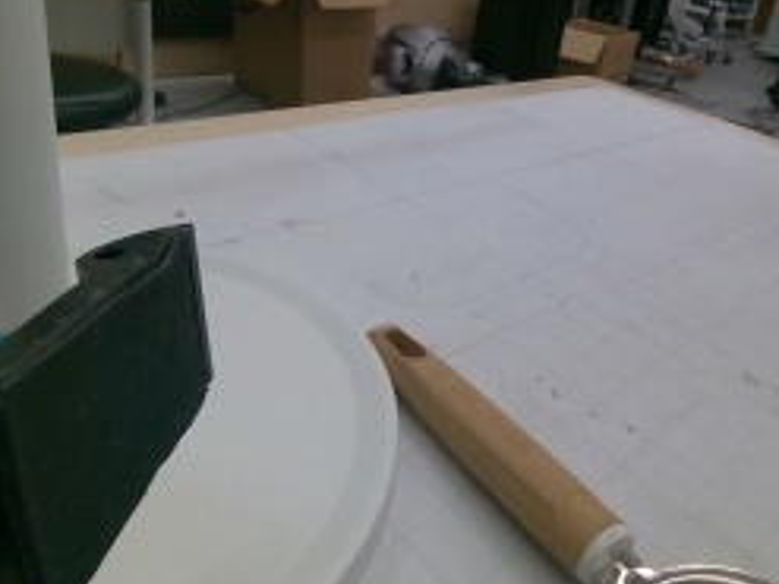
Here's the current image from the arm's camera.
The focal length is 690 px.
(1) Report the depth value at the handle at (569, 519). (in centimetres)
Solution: 19.1 centimetres
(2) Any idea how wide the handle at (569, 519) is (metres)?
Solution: 0.020 metres
